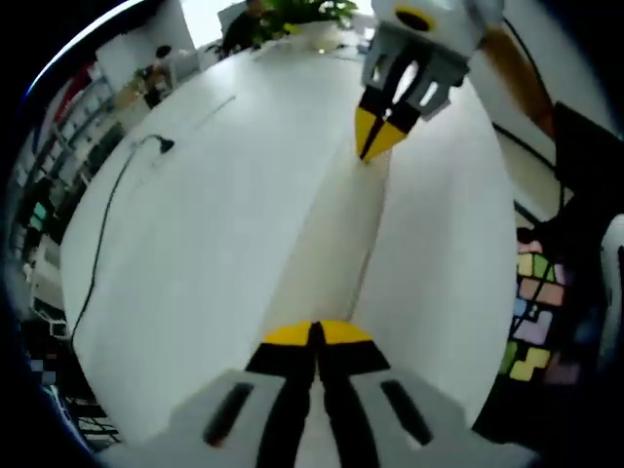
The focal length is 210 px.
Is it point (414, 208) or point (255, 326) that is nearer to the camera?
point (255, 326)

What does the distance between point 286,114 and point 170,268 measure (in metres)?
0.28

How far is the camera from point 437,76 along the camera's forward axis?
0.10 metres

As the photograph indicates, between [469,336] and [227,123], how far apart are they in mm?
459

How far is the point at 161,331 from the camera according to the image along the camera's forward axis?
0.15 meters

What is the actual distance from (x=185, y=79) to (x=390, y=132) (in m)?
2.62

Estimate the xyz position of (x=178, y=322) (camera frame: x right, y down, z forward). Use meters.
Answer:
(-0.142, 0.093, 0.157)

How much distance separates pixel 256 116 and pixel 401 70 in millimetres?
267

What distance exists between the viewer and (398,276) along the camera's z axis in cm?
15.9

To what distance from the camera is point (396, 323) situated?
0.14 metres

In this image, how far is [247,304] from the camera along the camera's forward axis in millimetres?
162

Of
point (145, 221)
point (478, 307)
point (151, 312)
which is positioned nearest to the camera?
point (478, 307)

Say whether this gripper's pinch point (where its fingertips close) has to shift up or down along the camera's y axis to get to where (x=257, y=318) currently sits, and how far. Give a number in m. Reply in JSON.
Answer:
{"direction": "down", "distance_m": 0.023}

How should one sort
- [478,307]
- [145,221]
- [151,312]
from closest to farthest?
[478,307]
[151,312]
[145,221]

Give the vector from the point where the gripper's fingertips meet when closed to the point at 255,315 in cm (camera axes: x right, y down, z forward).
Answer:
(-5.0, 2.1, 3.3)

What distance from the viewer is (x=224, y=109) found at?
350 mm

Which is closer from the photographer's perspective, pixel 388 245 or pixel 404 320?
pixel 404 320

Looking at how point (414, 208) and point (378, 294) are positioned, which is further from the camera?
point (414, 208)

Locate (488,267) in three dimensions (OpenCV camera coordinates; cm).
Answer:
(17.1, 3.6, 14.8)

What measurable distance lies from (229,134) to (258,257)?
23.7 cm

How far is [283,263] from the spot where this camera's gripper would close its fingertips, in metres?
0.06

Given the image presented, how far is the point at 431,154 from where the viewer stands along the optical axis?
222mm

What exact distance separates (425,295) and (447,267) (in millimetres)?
35

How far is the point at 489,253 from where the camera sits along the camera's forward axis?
0.505ft

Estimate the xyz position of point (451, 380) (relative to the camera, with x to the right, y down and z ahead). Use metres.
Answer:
(0.113, 0.126, 0.108)

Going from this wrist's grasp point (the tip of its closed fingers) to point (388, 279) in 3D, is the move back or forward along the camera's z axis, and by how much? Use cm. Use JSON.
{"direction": "forward", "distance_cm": 3.5}

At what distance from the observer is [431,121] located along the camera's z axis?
0.26 meters
